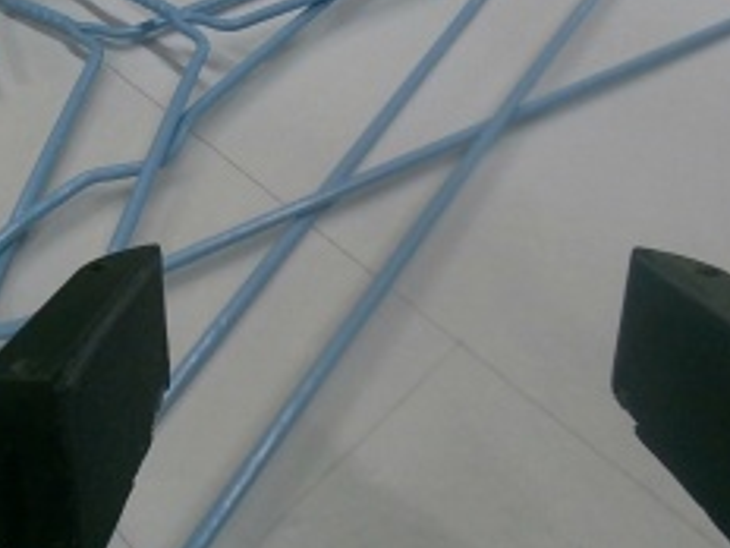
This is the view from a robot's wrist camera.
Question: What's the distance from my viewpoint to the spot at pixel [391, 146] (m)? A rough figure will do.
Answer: 0.22m

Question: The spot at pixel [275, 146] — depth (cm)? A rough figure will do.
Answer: 22cm

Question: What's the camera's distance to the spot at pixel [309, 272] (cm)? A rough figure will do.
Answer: 19cm

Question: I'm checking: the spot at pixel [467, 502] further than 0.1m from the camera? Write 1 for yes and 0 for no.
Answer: 1

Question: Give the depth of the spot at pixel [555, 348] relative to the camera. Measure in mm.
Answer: 184mm

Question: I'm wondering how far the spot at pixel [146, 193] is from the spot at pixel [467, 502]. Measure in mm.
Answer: 124mm

